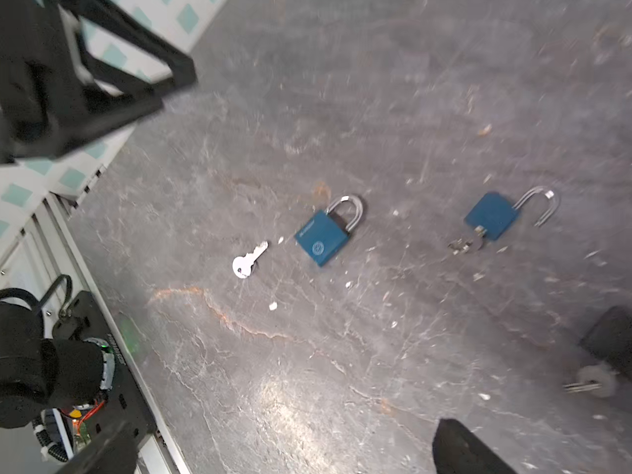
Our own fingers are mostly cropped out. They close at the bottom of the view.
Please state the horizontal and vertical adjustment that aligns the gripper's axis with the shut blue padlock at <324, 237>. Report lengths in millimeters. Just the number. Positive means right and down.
(37, 28)
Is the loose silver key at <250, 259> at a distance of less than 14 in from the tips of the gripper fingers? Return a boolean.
true
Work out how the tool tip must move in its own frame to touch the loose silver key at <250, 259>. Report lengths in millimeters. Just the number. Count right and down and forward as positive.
(-31, 63, 229)
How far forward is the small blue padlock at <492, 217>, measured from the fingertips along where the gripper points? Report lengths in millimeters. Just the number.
162
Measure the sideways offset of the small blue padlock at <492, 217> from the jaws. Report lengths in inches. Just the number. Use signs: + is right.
6.0
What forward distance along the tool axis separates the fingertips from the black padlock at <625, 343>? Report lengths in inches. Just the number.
3.4
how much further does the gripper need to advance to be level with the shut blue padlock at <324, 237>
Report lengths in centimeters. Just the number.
20.2
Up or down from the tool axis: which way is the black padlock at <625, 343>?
down
